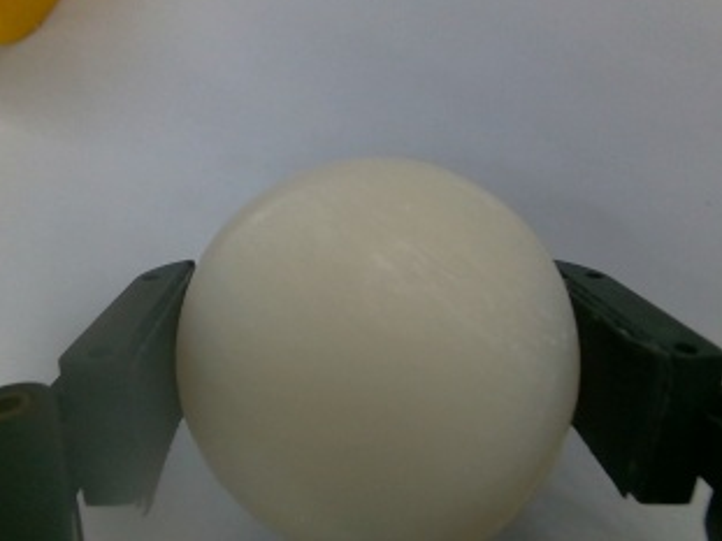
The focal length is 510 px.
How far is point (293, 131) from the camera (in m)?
0.151
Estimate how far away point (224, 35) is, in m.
0.161
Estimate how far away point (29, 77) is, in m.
0.164
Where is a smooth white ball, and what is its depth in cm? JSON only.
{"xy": [379, 351], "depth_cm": 7.2}
